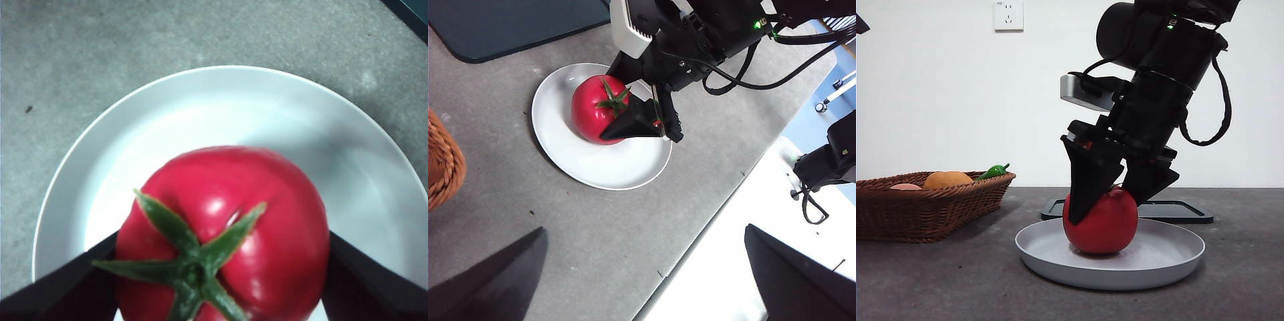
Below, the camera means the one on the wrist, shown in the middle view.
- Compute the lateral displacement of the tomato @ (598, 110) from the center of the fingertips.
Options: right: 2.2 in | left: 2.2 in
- left: 2.2 in
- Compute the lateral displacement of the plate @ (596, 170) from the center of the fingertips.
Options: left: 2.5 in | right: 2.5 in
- left: 2.5 in
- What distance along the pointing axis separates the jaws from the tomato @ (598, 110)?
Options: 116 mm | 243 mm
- 243 mm
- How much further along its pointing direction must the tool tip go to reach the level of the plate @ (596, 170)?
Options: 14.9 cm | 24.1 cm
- 24.1 cm
